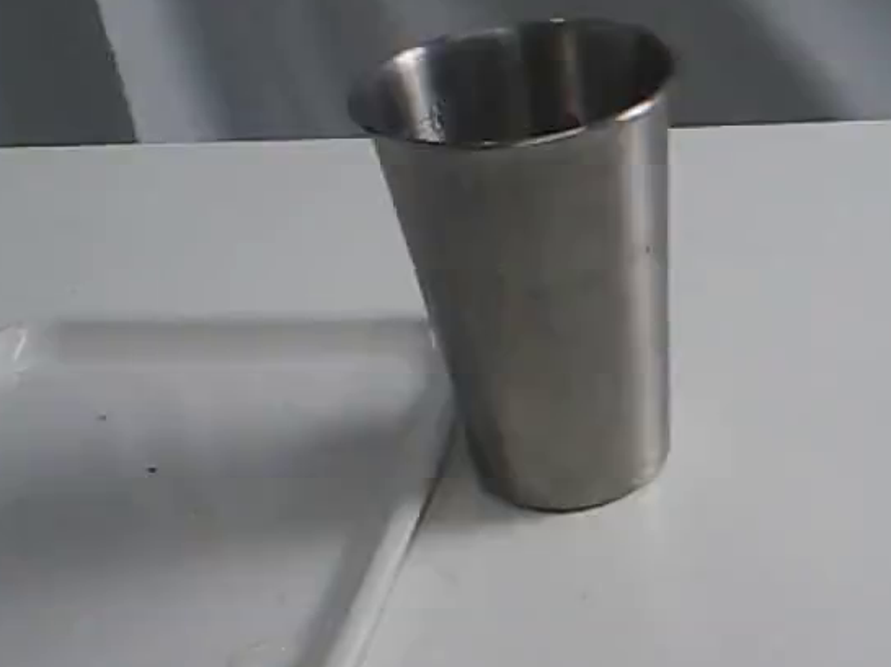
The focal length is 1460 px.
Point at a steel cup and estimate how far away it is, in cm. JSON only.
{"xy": [540, 265], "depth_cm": 38.3}
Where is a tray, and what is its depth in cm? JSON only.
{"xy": [25, 609], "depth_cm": 42.1}
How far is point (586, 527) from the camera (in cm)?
43.1
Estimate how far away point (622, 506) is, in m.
0.44
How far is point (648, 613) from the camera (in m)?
0.40
